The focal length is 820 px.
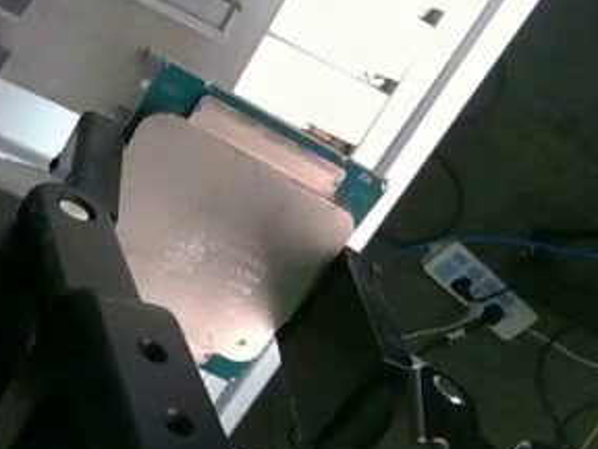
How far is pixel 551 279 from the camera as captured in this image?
1.488 m

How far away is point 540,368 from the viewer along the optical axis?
1.624 meters

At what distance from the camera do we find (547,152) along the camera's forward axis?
4.513 feet

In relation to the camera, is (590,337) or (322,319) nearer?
(322,319)

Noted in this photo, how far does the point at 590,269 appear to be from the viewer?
148.3cm

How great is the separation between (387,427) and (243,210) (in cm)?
4.5

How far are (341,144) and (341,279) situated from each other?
311mm

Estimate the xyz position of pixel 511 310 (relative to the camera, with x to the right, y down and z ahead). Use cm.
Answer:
(36.5, 15.3, 150.9)

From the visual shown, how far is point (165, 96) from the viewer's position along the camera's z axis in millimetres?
134

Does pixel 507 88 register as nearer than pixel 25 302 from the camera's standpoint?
No

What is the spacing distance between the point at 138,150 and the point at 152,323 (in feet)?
0.174

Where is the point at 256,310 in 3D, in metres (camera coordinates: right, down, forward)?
(-0.008, 0.016, 0.153)

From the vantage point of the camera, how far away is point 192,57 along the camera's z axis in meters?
0.410

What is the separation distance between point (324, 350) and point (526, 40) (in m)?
1.222

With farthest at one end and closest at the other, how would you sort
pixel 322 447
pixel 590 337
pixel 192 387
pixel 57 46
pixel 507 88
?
1. pixel 590 337
2. pixel 507 88
3. pixel 57 46
4. pixel 322 447
5. pixel 192 387

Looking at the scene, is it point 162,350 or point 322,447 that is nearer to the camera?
point 162,350

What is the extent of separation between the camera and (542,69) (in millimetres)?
1308

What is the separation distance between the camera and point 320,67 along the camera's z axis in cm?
42.7

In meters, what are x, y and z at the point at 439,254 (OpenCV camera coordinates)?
(0.230, 0.052, 1.439)

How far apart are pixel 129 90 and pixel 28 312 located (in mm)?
335

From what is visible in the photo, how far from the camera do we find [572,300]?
1.515 meters

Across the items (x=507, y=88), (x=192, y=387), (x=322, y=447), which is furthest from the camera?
(x=507, y=88)
